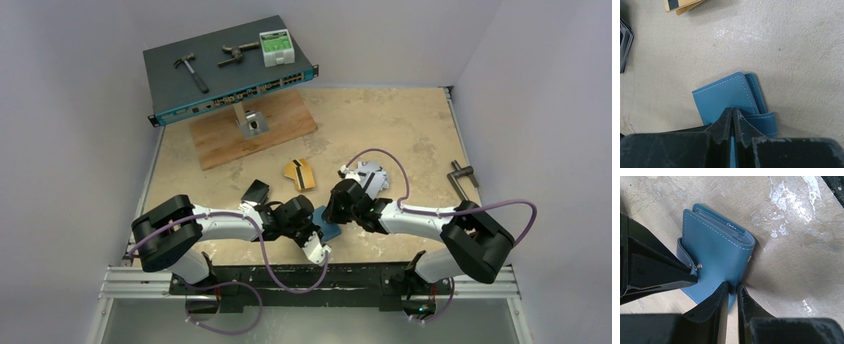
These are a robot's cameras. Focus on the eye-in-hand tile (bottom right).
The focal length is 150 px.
[INFO] range to the teal card holder @ [716, 246]: 13.5cm
[INFO] nearer of the silver snap @ [698, 266] and the spot at [638, 274]: The spot at [638, 274]
[INFO] measured distance the silver snap @ [698, 266] to the teal card holder @ [716, 246]: 3.4cm
[INFO] further back: the spot at [641, 286] or the spot at [726, 253]: The spot at [726, 253]
[INFO] larger camera distance the spot at [696, 221] or the spot at [762, 203]: The spot at [696, 221]
[INFO] sensor-to-spot at [629, 290] distance: 11.2cm
[INFO] the spot at [832, 215] camera range: 9.5cm
[INFO] distance from the spot at [832, 215] to the spot at [638, 274]: 12.9cm
